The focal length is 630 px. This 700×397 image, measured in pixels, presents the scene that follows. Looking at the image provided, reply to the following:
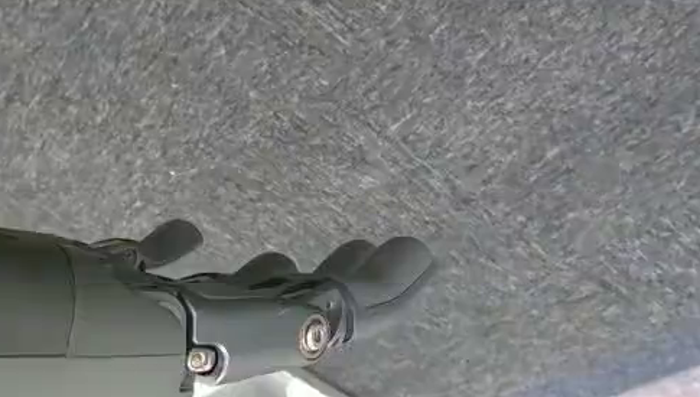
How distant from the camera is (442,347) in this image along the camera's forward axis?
117.9 cm

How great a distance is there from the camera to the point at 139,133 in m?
0.86

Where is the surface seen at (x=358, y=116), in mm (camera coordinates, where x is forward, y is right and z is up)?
(833, 9, 110)

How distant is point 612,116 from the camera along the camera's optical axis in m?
0.83

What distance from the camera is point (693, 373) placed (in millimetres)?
1192

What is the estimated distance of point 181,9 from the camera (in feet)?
2.38

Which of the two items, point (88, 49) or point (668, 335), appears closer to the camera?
point (88, 49)

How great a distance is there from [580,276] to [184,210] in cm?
62.4

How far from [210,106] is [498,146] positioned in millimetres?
390

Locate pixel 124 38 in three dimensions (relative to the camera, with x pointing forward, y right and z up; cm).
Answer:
(75.2, -28.6, 20.4)

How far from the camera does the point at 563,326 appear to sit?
112.1cm

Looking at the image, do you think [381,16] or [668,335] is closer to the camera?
[381,16]

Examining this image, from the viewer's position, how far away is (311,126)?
33.22 inches

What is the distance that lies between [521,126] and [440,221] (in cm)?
19.8

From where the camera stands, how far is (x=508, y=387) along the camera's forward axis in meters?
1.25

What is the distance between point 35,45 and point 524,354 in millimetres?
953

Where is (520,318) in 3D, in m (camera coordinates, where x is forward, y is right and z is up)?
(1.112, 0.278, -0.198)

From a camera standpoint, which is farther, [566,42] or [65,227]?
[65,227]

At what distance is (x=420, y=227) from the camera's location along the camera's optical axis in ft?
3.19

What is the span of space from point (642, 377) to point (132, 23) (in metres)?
1.05

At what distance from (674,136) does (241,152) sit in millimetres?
562

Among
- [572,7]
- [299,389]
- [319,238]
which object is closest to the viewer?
[572,7]

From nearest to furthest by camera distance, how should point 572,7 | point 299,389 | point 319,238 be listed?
point 572,7 → point 319,238 → point 299,389
